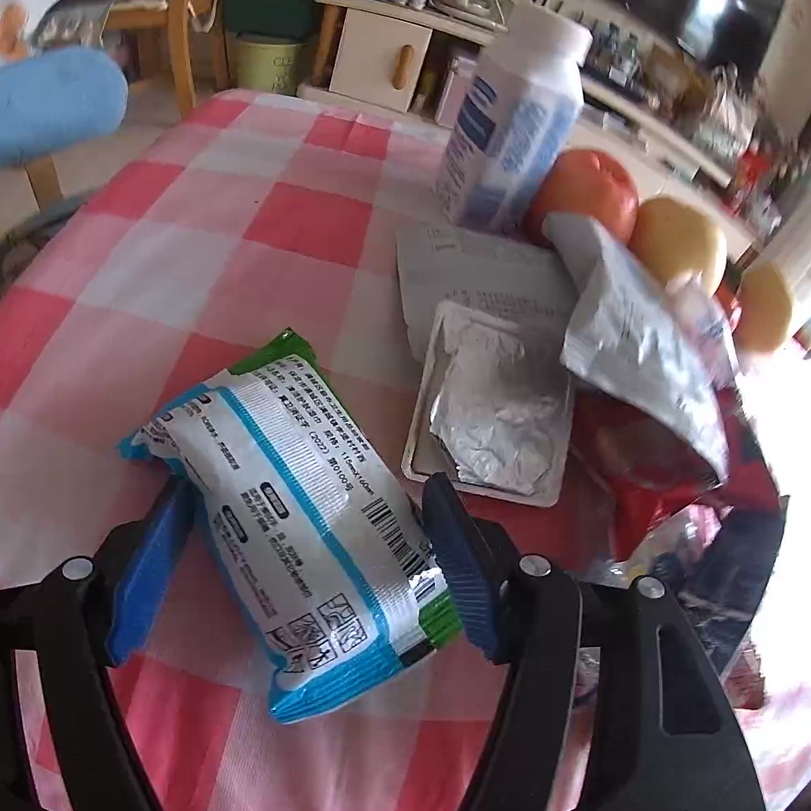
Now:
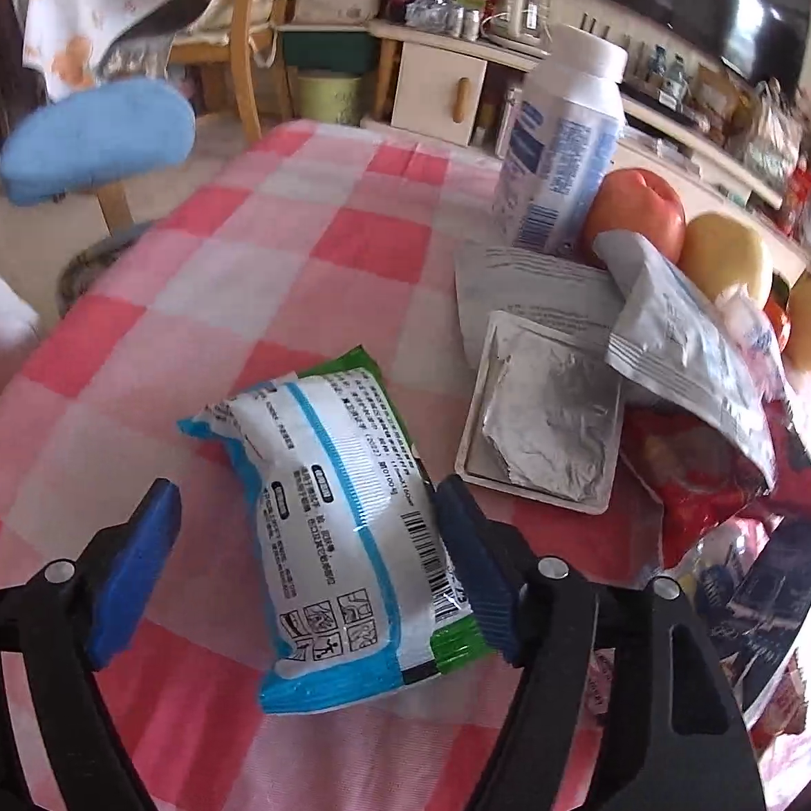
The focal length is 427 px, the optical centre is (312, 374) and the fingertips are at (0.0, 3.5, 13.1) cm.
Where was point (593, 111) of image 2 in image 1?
[552, 92]
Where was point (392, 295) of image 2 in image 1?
[331, 280]
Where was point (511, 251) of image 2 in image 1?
[456, 231]
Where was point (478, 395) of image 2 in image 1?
[424, 389]
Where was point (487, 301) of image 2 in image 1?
[431, 286]
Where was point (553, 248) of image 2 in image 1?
[498, 226]
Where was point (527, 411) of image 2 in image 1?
[475, 407]
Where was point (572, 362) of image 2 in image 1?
[522, 354]
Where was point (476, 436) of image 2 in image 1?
[422, 433]
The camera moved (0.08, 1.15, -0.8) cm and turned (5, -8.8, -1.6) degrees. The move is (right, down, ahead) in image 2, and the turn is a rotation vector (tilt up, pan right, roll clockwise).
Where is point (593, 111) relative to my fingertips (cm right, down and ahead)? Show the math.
Match in image 1: (552, 92)
Lens distortion: too large to triangulate
Depth ~ 14.3 cm
Right of the camera ~ 13.7 cm
Down from the camera ~ -12.8 cm
From the fingertips = (right, down, depth) - fingertips = (13.7, -12.8, 14.3) - (0.0, 3.5, 13.1) = (13.7, -16.3, 1.2) cm
Between the fingers? no
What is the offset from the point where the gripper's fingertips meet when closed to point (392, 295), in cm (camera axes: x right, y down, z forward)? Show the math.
Match in image 1: (331, 280)
Lens distortion: small
Corrected for the turn = (331, 280) rotated by (-5, 8.8, 1.6) degrees = (399, 319)
Shift in y = 319 - 295 = 24 px
Pixels from centre = 319 - 374 = -55 px
Depth = (focal length * move down - pixels from centre * move ahead) / shift = (427 * 1.15 - (-55) * (-0.8)) / 24 = (491.05 - 44) / 24 = 447.05 / 24 = 18.6 cm
Right of the camera = (x - centre x) * depth / focal length = (392 - 312) * 18.6 / 427 = 3.5 cm
Down from the camera = (y - centre y) * depth / focal length = (295 - 374) * 18.6 / 427 = -3.4 cm
From the fingertips = (right, down, depth) - fingertips = (3.5, -3.4, 18.6) - (0.0, 3.5, 13.1) = (3.5, -6.9, 5.5) cm
Between the fingers? no
